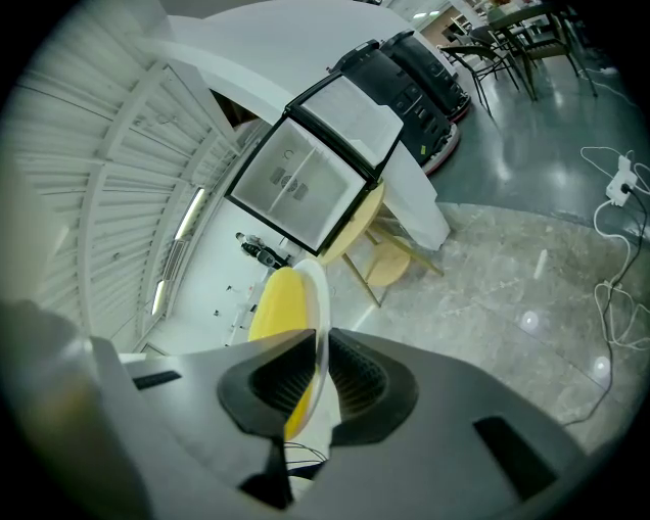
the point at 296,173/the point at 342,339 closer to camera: point at 342,339
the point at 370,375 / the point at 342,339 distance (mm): 30
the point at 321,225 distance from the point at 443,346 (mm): 907
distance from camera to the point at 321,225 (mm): 772
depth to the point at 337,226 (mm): 656
